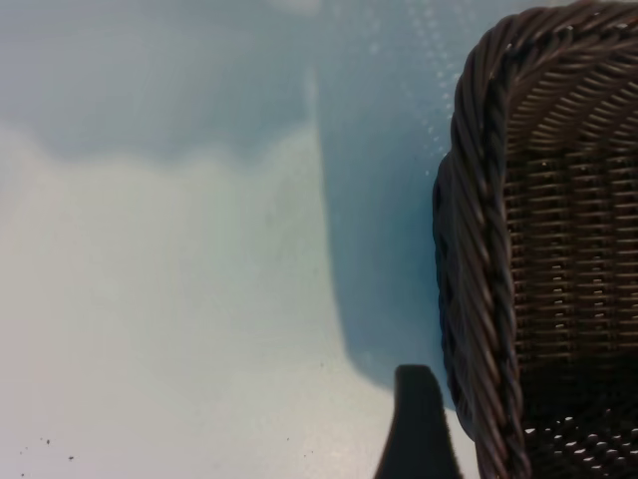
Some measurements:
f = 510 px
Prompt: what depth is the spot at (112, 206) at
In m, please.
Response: About 0.30 m.

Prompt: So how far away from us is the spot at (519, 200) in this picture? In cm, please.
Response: About 34 cm.

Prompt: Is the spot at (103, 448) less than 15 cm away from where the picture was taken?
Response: No.

